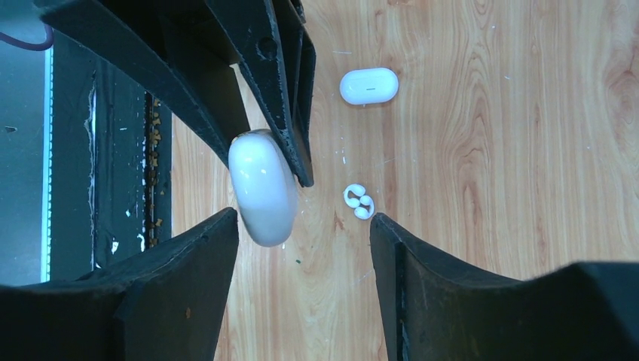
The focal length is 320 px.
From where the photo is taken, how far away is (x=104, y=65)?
1.322 feet

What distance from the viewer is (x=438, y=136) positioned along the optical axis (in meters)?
0.388

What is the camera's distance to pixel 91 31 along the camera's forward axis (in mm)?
107

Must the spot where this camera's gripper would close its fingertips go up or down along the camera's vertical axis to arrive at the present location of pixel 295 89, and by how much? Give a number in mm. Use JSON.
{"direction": "up", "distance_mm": 62}

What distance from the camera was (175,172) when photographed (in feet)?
1.299

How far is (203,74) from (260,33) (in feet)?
0.154

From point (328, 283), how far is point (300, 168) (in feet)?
0.844

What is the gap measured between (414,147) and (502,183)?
0.113m

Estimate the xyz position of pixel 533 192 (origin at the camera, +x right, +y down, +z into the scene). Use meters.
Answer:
(0.258, 0.016, 0.381)

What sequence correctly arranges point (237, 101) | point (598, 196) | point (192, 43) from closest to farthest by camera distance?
point (192, 43)
point (237, 101)
point (598, 196)

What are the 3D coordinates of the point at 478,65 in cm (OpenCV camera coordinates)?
(19.6, -13.8, 39.0)

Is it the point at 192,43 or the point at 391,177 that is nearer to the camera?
the point at 192,43

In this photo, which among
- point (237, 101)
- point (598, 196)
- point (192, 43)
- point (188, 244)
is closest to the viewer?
point (188, 244)

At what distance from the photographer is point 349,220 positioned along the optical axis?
38.7 cm

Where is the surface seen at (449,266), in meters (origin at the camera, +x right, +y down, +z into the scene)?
(0.034, 0.022, 0.081)

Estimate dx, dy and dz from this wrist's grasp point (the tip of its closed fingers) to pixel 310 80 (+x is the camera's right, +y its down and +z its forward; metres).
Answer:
(0.002, -0.074, 0.033)

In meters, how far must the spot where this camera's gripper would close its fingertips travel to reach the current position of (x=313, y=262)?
0.252

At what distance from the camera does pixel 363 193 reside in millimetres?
379

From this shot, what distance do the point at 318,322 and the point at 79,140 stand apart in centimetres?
37.1

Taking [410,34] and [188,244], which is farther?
[410,34]

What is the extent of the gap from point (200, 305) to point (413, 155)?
33.3 centimetres

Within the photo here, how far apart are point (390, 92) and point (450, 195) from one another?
14.2cm

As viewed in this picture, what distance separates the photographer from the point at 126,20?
0.108 m

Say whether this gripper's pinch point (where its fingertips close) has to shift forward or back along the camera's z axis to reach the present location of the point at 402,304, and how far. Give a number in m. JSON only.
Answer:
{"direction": "back", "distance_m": 0.054}

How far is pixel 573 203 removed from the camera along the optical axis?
0.379 metres

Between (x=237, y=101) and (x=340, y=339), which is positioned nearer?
(x=237, y=101)

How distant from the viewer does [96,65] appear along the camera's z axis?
403 mm
